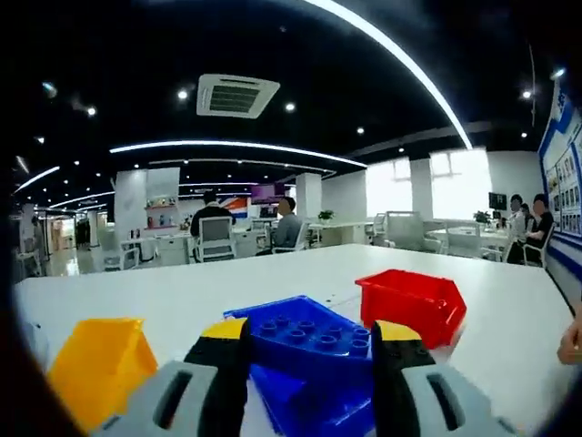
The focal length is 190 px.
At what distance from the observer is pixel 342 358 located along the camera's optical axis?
0.076 m

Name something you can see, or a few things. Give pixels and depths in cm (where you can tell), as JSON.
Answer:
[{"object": "flat blue studded block", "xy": [309, 339], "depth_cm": 9.3}, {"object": "red bin", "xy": [412, 305], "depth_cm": 21.5}, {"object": "yellow bin", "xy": [99, 369]}, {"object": "long white table", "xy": [273, 278], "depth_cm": 57.7}, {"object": "open office", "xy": [245, 233], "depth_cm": 288.6}, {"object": "blue bin", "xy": [301, 387]}]

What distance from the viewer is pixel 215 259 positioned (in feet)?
7.446

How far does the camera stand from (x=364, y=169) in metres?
5.310

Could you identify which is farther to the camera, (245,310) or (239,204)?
(239,204)

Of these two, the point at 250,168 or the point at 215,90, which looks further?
the point at 250,168

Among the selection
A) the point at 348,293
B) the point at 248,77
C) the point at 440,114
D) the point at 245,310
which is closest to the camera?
the point at 245,310

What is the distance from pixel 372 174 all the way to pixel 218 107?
4508mm

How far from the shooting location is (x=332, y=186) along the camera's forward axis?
20.286ft

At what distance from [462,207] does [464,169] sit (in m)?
0.887

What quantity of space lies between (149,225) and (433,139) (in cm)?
623.8

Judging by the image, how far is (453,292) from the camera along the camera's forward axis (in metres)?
0.237

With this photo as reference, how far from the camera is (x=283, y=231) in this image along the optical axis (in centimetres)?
249.6

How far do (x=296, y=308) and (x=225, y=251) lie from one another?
2.369 m

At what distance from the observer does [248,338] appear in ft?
0.296

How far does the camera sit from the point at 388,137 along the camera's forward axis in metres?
3.771

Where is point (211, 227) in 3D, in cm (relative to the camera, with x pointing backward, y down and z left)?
(-221.7, -10.3, 117.3)

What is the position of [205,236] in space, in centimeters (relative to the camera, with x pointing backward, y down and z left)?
(-218.3, 1.1, 124.9)
